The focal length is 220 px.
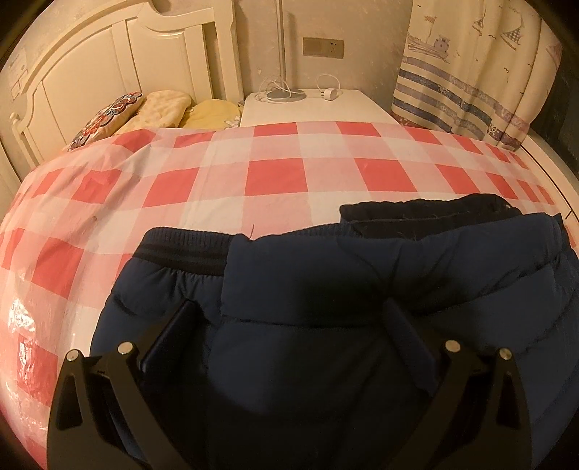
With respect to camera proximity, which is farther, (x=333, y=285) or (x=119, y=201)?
(x=119, y=201)

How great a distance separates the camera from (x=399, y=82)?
601 mm

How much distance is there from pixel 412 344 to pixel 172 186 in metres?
0.240

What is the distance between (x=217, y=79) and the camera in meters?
0.723

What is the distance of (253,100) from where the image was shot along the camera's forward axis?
738 mm

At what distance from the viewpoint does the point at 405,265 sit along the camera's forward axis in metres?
0.101

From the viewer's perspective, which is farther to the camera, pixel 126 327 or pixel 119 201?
pixel 119 201

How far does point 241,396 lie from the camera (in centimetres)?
7.8

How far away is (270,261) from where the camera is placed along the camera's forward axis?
0.346 feet

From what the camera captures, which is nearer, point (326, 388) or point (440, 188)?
point (326, 388)

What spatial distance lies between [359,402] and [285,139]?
0.262 metres

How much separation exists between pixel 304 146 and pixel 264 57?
2.567 ft

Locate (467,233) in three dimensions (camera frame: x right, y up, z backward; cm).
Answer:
(10.5, 0.3, -10.1)

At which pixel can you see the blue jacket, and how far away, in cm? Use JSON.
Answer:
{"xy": [326, 325], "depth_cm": 10.1}

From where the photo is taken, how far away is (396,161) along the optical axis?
8.90 inches

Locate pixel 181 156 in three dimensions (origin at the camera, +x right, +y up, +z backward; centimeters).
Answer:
(-13.3, 10.2, -24.2)

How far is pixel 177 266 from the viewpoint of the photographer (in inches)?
4.35

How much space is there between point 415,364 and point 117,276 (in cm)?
21.2
